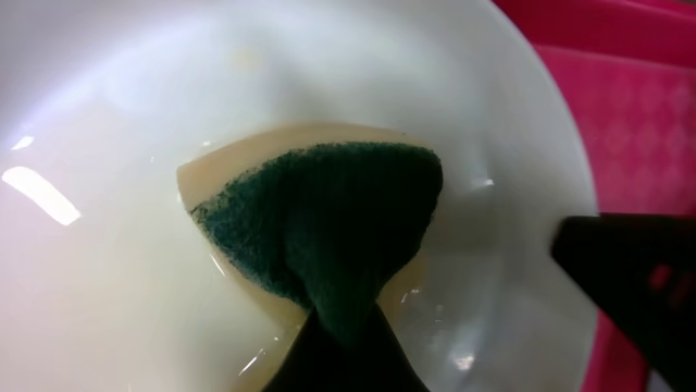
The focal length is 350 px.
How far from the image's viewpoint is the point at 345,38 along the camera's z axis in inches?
3.79

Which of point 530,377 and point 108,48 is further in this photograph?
point 530,377

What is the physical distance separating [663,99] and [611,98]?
30 millimetres

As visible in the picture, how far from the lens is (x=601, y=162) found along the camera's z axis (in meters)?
0.135

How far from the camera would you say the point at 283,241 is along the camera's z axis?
8.1cm

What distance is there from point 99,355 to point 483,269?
0.364 feet

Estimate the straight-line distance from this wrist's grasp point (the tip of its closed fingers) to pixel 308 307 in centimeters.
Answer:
1.5

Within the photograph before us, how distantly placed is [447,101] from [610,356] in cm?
13.1

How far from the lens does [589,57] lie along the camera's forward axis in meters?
0.129

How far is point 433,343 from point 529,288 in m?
0.038

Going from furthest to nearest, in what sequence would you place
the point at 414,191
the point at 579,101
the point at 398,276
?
the point at 579,101 → the point at 398,276 → the point at 414,191

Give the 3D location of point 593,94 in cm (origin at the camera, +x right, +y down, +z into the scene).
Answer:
(9.2, -3.9, 13.1)

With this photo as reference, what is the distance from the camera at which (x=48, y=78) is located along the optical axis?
81 millimetres

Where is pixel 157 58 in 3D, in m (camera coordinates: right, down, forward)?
(-0.046, -0.033, 0.084)

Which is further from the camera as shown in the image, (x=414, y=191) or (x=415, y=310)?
(x=415, y=310)

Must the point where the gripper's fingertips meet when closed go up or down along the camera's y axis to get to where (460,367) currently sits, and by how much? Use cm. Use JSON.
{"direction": "down", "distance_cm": 2.2}

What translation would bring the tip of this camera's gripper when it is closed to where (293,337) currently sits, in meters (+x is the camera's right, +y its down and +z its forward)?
(-0.014, 0.005, 0.003)

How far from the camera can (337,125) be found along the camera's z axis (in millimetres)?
98

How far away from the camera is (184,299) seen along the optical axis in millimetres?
92

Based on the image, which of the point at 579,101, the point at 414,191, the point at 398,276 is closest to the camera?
the point at 414,191

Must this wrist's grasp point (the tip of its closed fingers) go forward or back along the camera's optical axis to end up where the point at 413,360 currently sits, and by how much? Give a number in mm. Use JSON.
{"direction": "forward", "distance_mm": 18}

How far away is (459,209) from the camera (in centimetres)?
11.3

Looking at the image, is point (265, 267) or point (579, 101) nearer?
point (265, 267)

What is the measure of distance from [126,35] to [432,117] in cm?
8.2

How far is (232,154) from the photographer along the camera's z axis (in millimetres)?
88

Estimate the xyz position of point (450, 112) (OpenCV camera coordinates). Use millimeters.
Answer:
(31, -26, 107)
